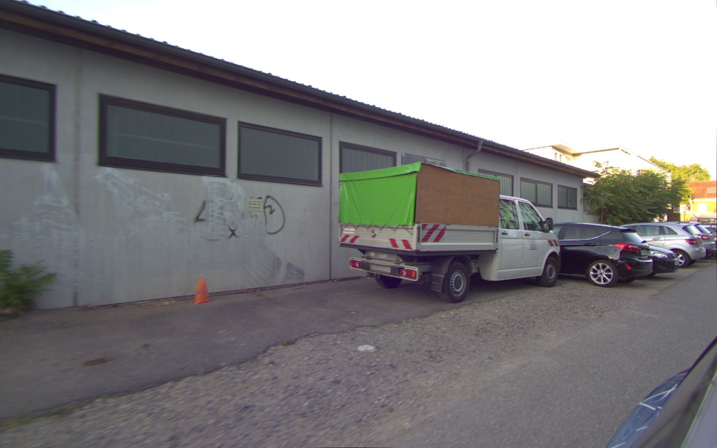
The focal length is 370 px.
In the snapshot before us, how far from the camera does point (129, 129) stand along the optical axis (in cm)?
569

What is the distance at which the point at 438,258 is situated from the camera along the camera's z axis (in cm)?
609

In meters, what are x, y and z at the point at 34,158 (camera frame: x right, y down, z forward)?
(-4.26, -0.79, 4.94)

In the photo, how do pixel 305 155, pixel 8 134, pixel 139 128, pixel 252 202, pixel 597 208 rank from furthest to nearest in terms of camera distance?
pixel 597 208 > pixel 305 155 > pixel 252 202 > pixel 139 128 > pixel 8 134

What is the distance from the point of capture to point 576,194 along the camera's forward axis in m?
17.8

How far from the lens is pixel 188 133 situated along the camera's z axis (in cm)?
623

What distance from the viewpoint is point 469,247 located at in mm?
6239

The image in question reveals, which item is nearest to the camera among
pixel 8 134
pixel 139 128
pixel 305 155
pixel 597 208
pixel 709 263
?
pixel 8 134

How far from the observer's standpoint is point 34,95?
4976 millimetres

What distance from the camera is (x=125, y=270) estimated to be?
5624mm

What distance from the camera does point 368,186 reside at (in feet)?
21.0

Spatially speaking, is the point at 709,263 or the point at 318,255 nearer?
the point at 318,255

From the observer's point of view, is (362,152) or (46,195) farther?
(362,152)

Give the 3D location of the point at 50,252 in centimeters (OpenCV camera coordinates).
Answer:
(-413, 43, 505)

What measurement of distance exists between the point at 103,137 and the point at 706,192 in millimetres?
82503

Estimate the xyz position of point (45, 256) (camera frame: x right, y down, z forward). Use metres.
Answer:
(-4.18, 0.48, 5.03)

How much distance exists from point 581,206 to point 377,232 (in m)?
16.0

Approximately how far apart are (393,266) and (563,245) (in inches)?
192

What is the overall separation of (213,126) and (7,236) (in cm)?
320

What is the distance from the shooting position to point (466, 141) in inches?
444

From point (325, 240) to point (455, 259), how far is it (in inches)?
111

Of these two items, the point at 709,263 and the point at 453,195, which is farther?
the point at 709,263

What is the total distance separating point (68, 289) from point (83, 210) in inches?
42.2
